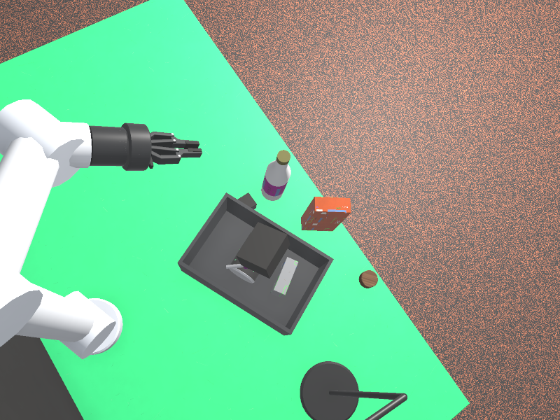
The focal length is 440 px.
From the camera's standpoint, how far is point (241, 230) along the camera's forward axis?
115.2cm

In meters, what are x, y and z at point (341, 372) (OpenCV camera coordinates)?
(0.148, 0.391, 1.068)

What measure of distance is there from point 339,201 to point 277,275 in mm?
259

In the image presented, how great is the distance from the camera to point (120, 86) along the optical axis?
1228mm

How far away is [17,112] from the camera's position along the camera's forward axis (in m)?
0.664

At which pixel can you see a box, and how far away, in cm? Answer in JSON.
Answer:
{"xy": [263, 250], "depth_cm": 99.2}

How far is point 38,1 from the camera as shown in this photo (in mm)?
2039

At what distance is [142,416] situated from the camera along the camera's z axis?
39.44 inches

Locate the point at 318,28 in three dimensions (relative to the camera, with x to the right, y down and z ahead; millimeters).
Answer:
(189, -902, 2198)

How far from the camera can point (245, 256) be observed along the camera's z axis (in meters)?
0.990

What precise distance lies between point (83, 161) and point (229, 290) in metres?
0.515

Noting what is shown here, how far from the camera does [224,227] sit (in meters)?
1.148

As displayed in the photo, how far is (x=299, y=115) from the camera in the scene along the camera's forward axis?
2.043 metres

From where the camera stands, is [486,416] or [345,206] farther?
[486,416]

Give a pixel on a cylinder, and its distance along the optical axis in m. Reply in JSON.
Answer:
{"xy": [368, 278], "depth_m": 1.136}

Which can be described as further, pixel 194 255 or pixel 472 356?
pixel 472 356

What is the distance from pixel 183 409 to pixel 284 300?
0.342 m

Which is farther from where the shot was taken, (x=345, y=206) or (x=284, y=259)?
(x=284, y=259)

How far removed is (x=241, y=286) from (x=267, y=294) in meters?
0.070
